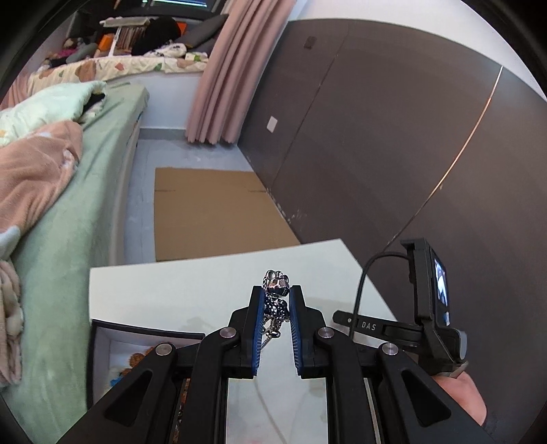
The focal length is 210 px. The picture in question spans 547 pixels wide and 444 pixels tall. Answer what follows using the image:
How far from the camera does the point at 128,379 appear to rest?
1.68 inches

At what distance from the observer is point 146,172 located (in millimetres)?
1002

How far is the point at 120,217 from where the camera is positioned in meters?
0.50

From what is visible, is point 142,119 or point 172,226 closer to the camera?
point 172,226

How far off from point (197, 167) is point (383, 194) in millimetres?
1073

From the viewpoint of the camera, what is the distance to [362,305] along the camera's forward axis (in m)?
0.32

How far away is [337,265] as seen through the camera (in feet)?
1.19

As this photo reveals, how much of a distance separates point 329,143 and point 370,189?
11.59 inches

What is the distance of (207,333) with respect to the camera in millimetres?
206

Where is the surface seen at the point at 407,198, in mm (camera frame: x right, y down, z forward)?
(433, -129, 588)

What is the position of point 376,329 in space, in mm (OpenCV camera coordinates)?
(92, 84, 162)

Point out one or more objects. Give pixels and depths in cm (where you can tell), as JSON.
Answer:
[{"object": "dark panelled wall", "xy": [393, 129], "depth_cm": 58.8}, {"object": "white worktop", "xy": [191, 290], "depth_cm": 23.4}, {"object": "peach blanket", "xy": [31, 178]}, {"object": "pink curtain", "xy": [232, 72], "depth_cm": 103.6}, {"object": "silver pendant", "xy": [275, 285], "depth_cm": 11.8}, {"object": "black-walled box", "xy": [102, 344]}]

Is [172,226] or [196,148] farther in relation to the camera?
[196,148]

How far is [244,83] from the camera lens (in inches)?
45.98

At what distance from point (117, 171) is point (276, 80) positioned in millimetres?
1185

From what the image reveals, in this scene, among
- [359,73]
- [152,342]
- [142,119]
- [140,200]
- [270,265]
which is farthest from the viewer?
[142,119]

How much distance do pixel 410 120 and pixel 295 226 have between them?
2.453 feet

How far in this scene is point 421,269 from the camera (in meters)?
0.16
